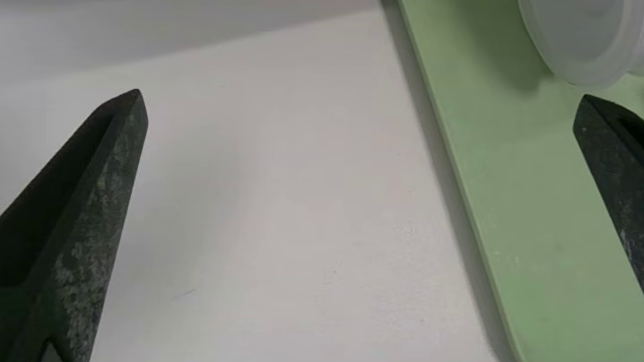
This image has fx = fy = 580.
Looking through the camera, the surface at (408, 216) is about 304 mm away.
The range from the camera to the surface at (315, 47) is 323 mm.
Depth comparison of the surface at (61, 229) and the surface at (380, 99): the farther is the surface at (380, 99).
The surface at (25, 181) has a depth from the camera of 300 mm.
